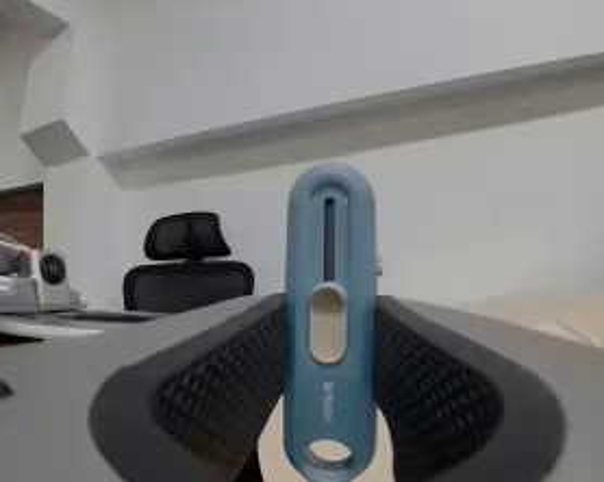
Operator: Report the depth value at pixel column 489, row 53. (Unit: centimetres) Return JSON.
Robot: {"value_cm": 80.8}
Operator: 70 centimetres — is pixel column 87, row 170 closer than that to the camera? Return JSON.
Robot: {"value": false}
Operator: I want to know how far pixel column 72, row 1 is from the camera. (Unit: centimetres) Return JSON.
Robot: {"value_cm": 114.4}
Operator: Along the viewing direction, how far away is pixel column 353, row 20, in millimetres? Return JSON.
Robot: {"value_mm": 929}
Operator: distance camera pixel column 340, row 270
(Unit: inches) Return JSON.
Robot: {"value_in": 4.4}
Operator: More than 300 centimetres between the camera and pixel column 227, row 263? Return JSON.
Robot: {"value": false}
